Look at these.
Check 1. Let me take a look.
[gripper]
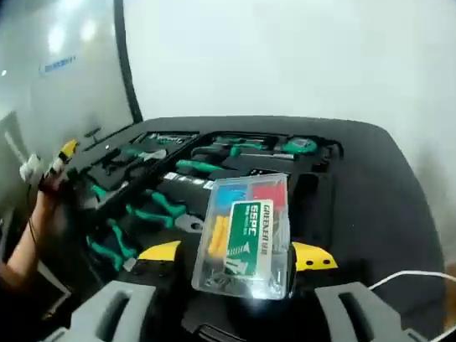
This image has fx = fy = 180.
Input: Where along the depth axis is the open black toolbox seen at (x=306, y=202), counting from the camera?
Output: 0.180 meters
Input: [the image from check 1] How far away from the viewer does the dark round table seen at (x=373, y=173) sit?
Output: 0.210 meters
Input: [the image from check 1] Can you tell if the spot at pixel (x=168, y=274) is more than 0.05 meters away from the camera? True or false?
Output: true
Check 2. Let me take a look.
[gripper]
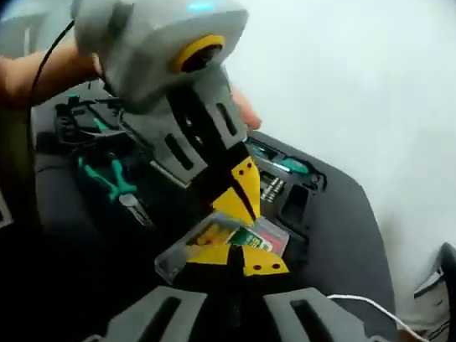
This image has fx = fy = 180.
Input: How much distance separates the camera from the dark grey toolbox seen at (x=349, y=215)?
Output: 0.277 meters
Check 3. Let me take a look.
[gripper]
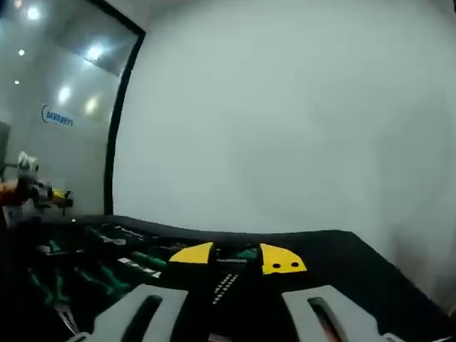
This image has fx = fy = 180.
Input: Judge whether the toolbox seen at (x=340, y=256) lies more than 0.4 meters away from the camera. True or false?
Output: false
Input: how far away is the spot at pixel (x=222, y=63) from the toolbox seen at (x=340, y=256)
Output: 0.845 meters
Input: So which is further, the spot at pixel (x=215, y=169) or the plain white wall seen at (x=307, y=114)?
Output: the spot at pixel (x=215, y=169)
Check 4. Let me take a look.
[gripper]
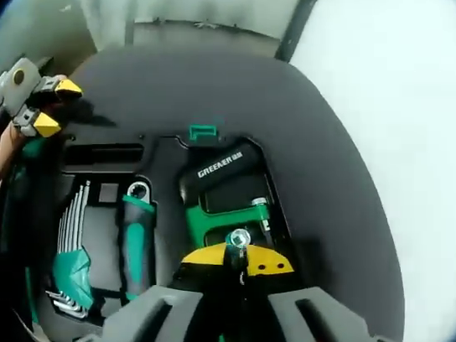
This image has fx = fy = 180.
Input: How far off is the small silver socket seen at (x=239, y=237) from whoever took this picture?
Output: 0.138 meters
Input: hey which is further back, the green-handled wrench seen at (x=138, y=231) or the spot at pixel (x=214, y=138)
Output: the spot at pixel (x=214, y=138)
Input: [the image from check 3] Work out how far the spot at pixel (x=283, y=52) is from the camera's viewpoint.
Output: 0.603 meters
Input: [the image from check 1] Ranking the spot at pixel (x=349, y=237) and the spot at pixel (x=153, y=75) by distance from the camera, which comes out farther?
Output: the spot at pixel (x=153, y=75)
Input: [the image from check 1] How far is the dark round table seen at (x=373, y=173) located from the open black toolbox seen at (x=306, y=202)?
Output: 0.147 meters
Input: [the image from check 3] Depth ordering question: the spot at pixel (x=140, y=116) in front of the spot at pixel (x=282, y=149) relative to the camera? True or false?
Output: false
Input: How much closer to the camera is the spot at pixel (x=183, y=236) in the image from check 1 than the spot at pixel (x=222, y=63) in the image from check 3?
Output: 0.546 meters
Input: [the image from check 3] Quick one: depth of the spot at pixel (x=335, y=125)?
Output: 0.511 meters
